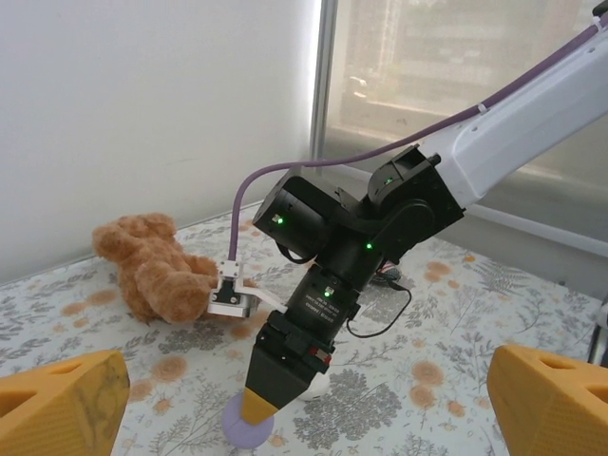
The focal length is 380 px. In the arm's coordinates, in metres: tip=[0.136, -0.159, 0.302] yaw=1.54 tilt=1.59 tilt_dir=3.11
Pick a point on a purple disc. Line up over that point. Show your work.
Purple disc: at (245, 436)
Where the gripper would land: below the picture
Error right in the picture ≈ -0.043 m
Error up in the picture ≈ 0.161 m
Picture right, in the arm's axes = (cos(yaw), sin(yaw)) = (cos(1.54), sin(1.54)) = (0.031, 1.000)
Picture up, in the arm's axes = (-sin(yaw), cos(yaw)) = (-1.000, 0.031)
Move = error right × picture right + error up × picture up = -0.043 × (0.031, 1.000) + 0.161 × (-1.000, 0.031) = (-0.162, -0.038) m
New position = tip + move = (0.136, -0.159) + (-0.162, -0.038) = (-0.026, -0.197) m
Length of the move = √((-0.162)² + (-0.038)²) = 0.166 m
Lined up already (within 0.02 m)? 0.166 ≥ 0.02, so no
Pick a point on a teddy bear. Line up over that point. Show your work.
Teddy bear: at (165, 282)
Where the gripper would land: below the picture
Error right in the picture ≈ -0.160 m
Error up in the picture ≈ 0.311 m
Picture right, in the arm's axes = (cos(yaw), sin(yaw)) = (cos(1.54), sin(1.54)) = (0.031, 1.000)
Picture up, in the arm's axes = (-sin(yaw), cos(yaw)) = (-1.000, 0.031)
Move = error right × picture right + error up × picture up = -0.160 × (0.031, 1.000) + 0.311 × (-1.000, 0.031) = (-0.316, -0.150) m
New position = tip + move = (0.136, -0.159) + (-0.316, -0.150) = (-0.180, -0.309) m
Length of the move = √((-0.316)² + (-0.150)²) = 0.350 m
Lined up already (within 0.02 m)? 0.350 ≥ 0.02, so no
